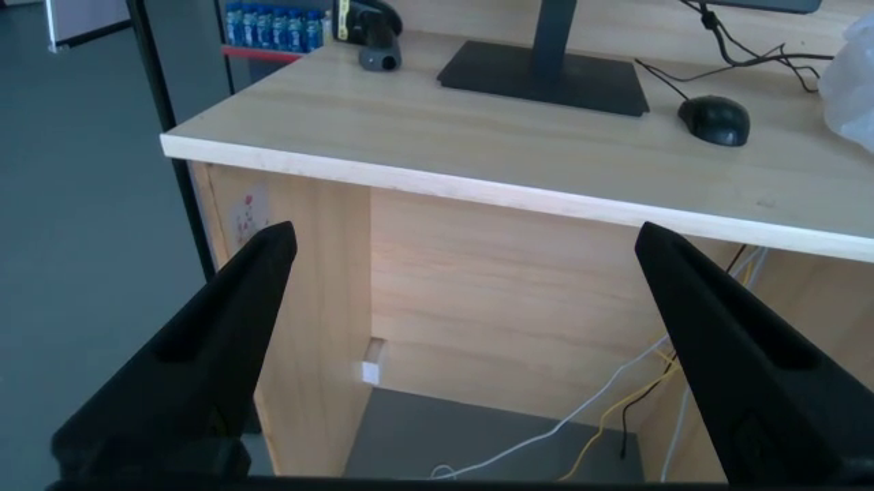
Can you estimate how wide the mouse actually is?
68 mm.

